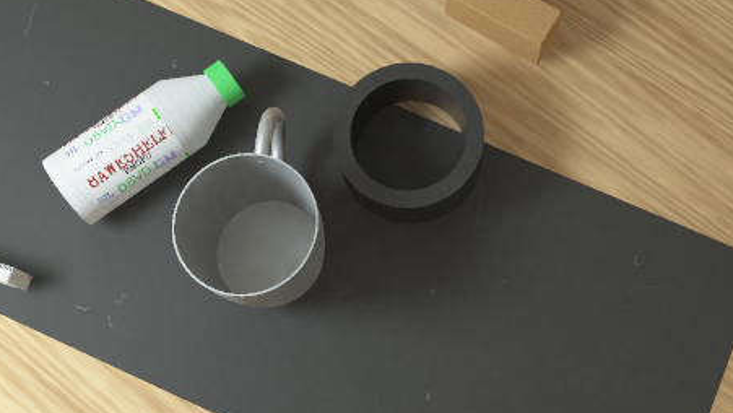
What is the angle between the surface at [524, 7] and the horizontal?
~0°.
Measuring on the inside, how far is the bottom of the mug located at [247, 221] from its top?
~92 mm.
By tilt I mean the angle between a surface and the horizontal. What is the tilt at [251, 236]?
~0°.
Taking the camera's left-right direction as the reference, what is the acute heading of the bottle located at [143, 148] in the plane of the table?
~36°.
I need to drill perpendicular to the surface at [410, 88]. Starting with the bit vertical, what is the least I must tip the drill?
~90°.
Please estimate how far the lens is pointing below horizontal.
~76°.
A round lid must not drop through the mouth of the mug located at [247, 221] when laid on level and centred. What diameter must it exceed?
~84 mm.
